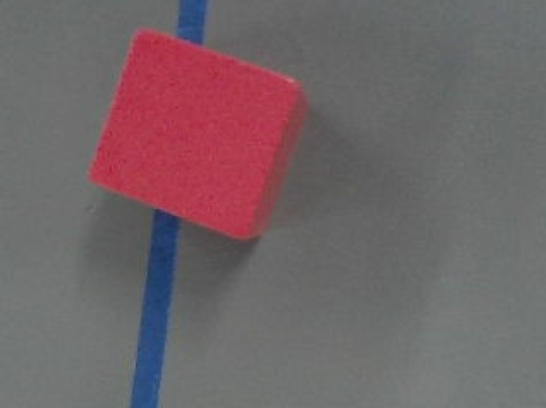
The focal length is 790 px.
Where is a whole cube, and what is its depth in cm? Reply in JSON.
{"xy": [203, 126], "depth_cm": 22.9}
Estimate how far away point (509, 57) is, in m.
0.263
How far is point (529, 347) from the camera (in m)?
0.266
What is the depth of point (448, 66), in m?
0.266
